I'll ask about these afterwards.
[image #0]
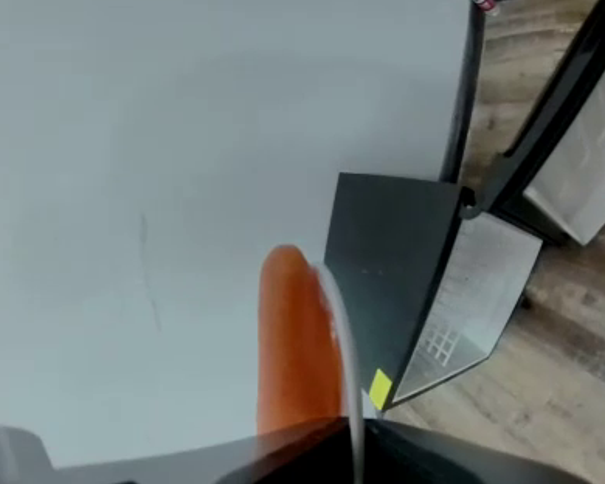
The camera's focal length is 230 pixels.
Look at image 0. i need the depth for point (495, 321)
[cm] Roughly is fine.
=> Approx. 48 centimetres
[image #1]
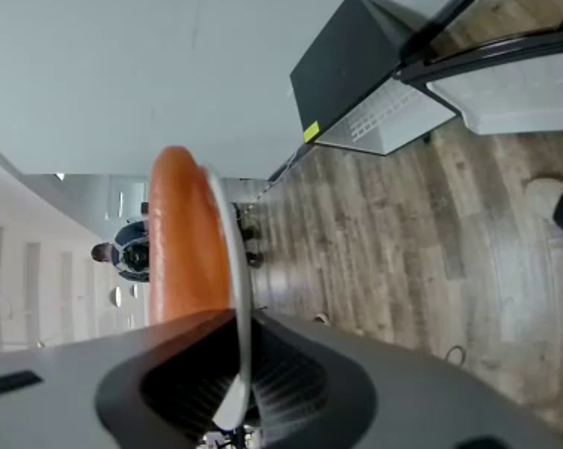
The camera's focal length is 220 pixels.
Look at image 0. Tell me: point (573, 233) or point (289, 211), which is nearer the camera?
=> Point (573, 233)
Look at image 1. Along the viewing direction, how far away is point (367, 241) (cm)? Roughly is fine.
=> Approx. 114 centimetres
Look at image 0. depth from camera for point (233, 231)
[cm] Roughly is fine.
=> Approx. 52 centimetres
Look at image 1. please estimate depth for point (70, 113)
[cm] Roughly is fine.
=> Approx. 67 centimetres
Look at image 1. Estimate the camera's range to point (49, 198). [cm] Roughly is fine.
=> Approx. 141 centimetres
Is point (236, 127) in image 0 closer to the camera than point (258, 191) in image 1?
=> Yes
